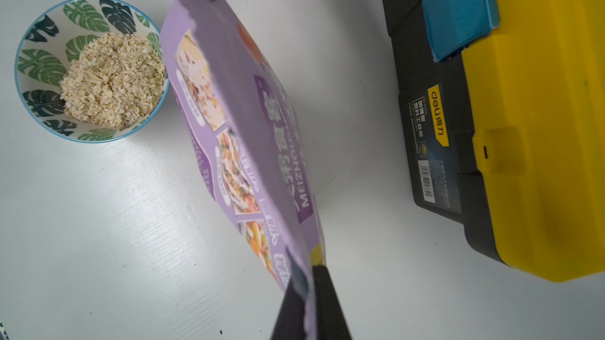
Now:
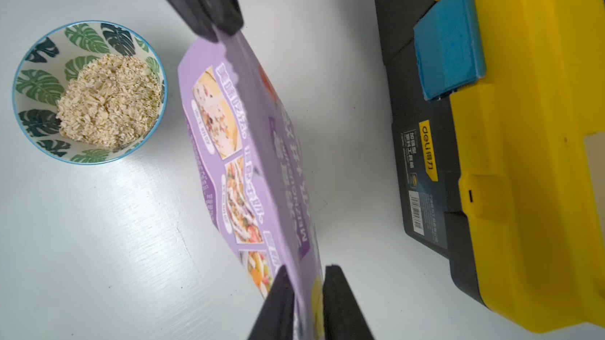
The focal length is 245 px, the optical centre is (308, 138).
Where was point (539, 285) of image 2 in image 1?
[559, 233]
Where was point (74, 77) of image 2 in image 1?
[76, 57]
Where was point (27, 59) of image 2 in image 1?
[26, 38]
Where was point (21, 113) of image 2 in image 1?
[25, 94]
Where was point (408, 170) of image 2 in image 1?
[417, 140]
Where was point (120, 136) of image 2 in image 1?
[126, 115]
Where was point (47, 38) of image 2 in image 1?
[46, 16]
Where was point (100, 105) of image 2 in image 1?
[104, 83]
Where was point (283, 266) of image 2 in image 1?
moved
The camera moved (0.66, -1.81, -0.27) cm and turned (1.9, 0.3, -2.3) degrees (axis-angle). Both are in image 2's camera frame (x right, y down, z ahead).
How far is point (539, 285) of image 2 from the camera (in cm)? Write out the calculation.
In image 1: (559, 233)
Lens distortion: small, but non-square pixels can throw off triangulation
Estimated depth ≈ 14.1 cm
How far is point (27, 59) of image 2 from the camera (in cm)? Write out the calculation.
In image 1: (26, 38)
Lens distortion: small, but non-square pixels can throw off triangulation
Estimated depth ≈ 21.2 cm
